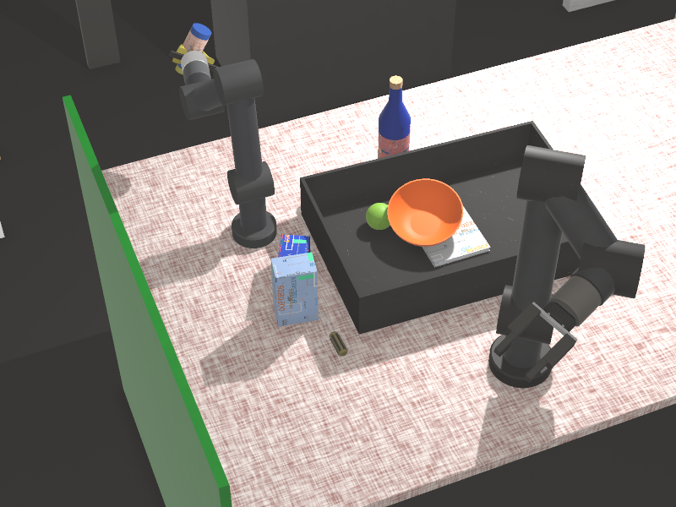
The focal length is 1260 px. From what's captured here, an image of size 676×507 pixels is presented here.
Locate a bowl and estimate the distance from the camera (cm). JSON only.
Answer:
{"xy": [425, 212], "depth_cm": 296.7}

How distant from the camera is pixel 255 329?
2.769 metres

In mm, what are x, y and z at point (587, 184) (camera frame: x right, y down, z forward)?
(613, -169, 3086)

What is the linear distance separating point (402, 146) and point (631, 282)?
846mm

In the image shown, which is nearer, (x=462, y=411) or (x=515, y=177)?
(x=462, y=411)

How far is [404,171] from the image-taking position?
9.933ft

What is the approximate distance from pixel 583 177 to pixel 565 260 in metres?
0.352

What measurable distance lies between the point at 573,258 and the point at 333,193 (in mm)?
586

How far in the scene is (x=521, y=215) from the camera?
300.9 centimetres

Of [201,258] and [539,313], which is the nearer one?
[539,313]

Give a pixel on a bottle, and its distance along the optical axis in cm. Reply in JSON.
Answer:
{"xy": [394, 122], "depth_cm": 294.5}

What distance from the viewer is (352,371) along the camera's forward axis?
2687 mm

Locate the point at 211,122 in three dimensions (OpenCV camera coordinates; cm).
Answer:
(-46.2, -48.1, 460.1)

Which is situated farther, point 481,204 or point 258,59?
point 258,59

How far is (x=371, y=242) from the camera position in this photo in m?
2.949

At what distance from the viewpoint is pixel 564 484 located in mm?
3515

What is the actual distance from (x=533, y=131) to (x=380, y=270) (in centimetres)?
53.6

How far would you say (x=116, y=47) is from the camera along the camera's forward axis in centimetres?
479.1

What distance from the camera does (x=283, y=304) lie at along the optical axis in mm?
2725
